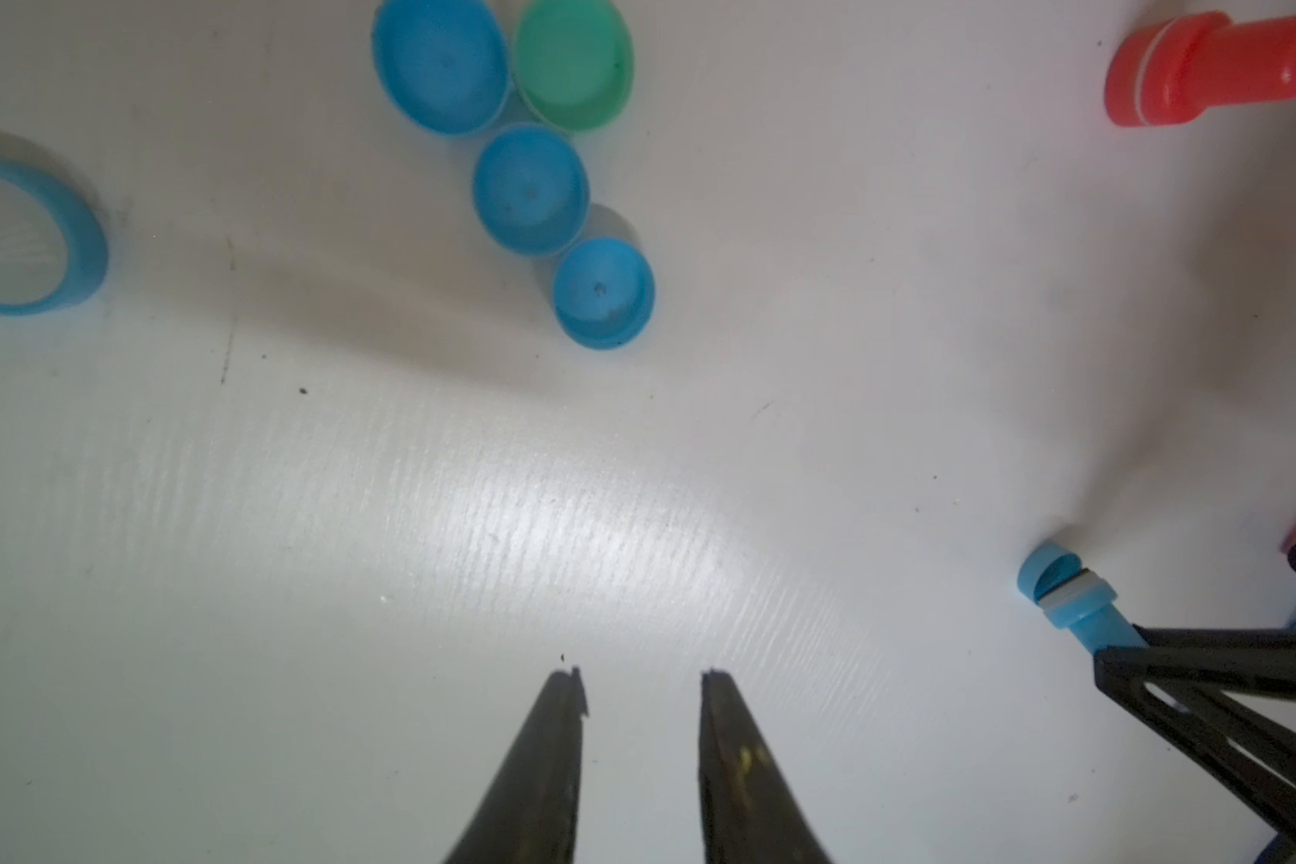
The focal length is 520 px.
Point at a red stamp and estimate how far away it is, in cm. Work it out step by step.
Position in the image: (1220, 63)
Edge pixels: (1209, 11), (1230, 105)
Apparent size = sqrt((1230 - 1209)^2 + (105 - 11)^2) = 96 px
True size ≈ 2.5 cm
Distance = focal length * true size / apparent size = 520 * 2.5 / 96 = 13.5 cm
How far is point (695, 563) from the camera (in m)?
0.172
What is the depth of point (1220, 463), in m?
0.241
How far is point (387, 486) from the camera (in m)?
0.135
